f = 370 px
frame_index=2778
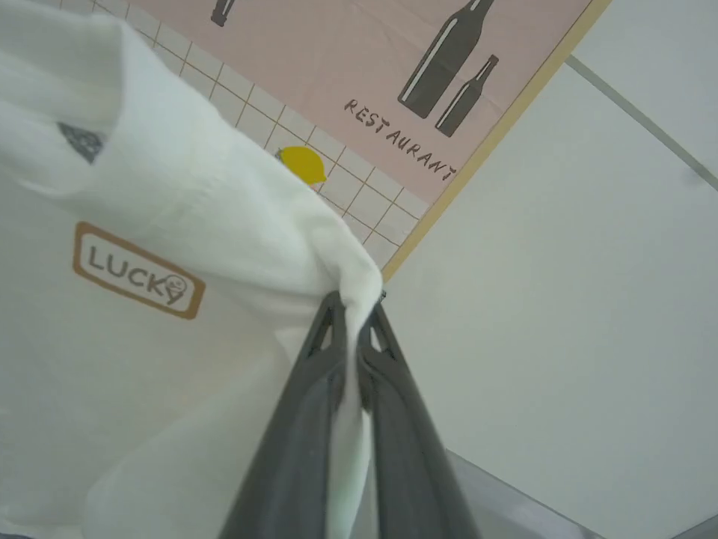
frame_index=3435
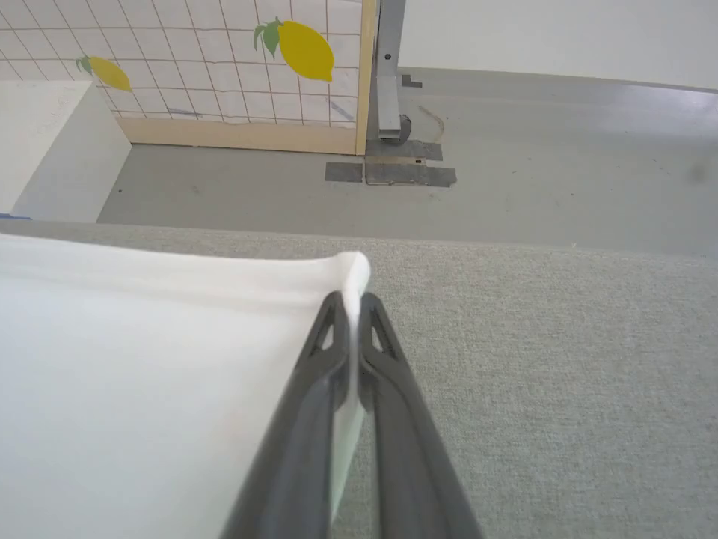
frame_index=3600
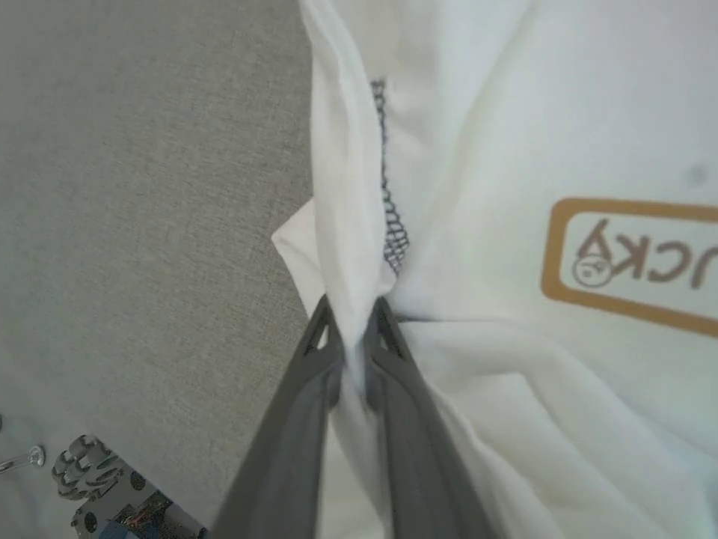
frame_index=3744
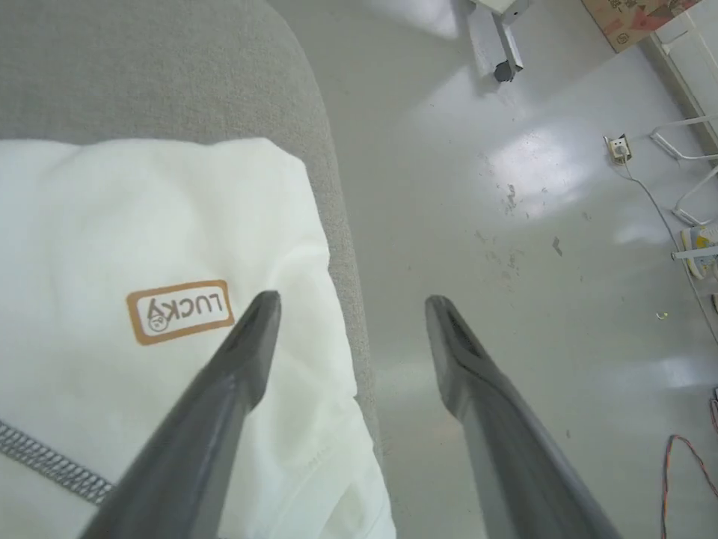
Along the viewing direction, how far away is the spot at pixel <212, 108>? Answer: The distance from the camera to the spot at pixel <212, 108> is 0.214 metres.
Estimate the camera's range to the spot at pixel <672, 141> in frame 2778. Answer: The depth of the spot at pixel <672, 141> in frame 2778 is 0.610 metres.
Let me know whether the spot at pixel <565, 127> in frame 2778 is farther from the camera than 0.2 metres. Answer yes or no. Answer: Yes.
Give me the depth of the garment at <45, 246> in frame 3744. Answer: The garment at <45, 246> in frame 3744 lies at roughly 0.144 metres from the camera.
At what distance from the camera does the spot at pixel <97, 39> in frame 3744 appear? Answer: The camera sees the spot at pixel <97, 39> in frame 3744 at a depth of 0.180 metres.
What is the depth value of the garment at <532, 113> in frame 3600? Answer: The garment at <532, 113> in frame 3600 has a depth from the camera of 0.109 metres.
